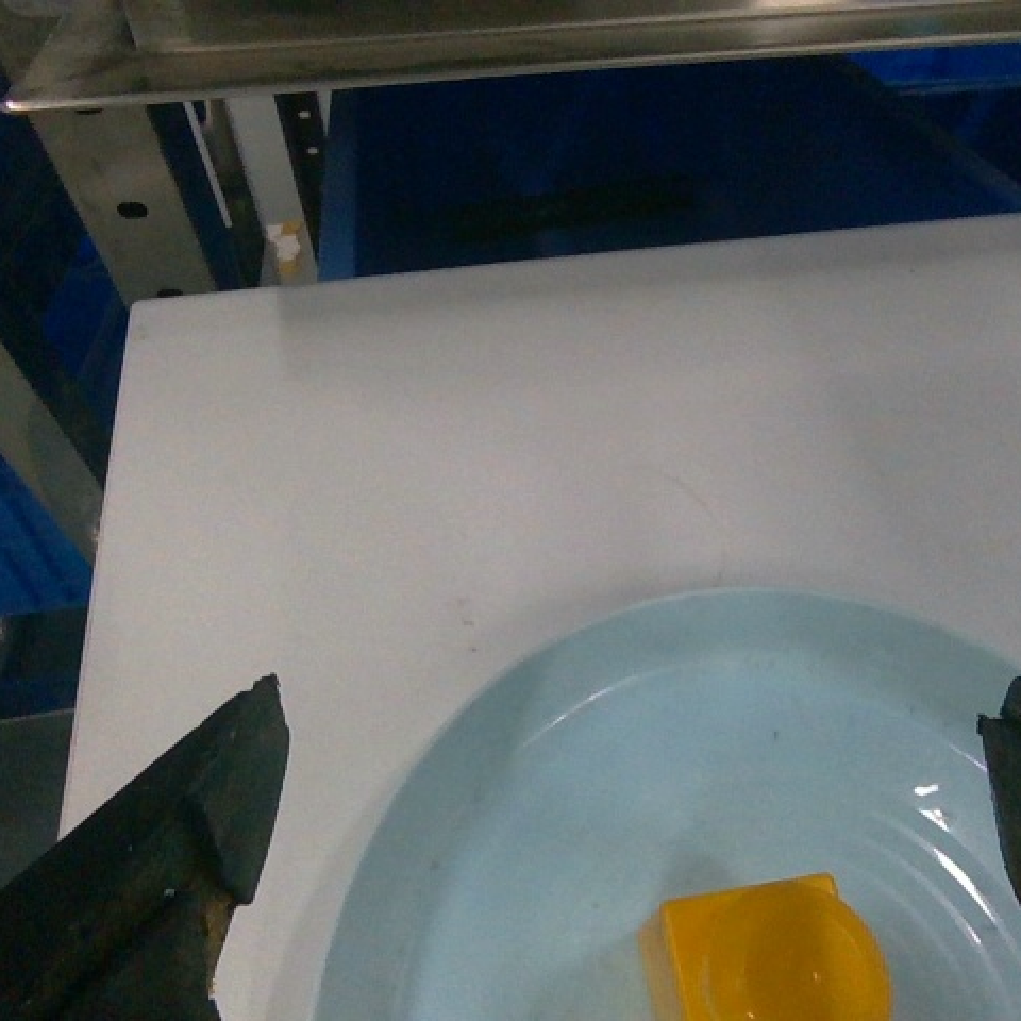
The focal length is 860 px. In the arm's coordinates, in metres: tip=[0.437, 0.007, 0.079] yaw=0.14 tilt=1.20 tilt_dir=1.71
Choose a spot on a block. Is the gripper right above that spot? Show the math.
Block: pixel (771, 960)
Spot straight below the gripper: (603, 929)
Offset right in the image ≈ 0.022 m
Offset up in the image ≈ -0.017 m
Image right, in the arm's axes = (cos(yaw), sin(yaw)) = (cos(0.14), sin(0.14)) = (0.990, 0.140)
Image up, in the arm's axes = (-sin(yaw), cos(yaw)) = (-0.140, 0.990)
Move = offset right × image right + offset up × image up = 0.022 × (0.990, 0.140) + (-0.017) × (-0.140, 0.990) = (0.024, -0.014) m
Goal = tip + move = (0.437, 0.007) + (0.024, -0.014) = (0.461, -0.007) m
Length of the move = √(0.024² + (-0.014)²) = 0.028 m
Lined up (within 0.02 m)? 0.028 ≥ 0.02, so no
